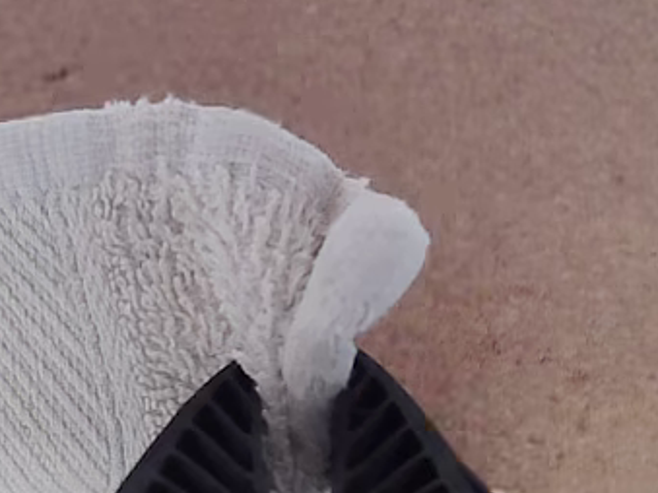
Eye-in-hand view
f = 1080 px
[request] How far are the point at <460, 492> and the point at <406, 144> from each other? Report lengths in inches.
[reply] 4.9 in
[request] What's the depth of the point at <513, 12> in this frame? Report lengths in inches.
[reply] 9.5 in
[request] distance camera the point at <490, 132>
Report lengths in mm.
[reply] 231 mm
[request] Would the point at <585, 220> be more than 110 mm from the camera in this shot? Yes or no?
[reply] yes
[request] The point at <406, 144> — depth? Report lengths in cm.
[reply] 22.9 cm
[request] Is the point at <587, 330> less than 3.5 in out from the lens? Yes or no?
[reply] no
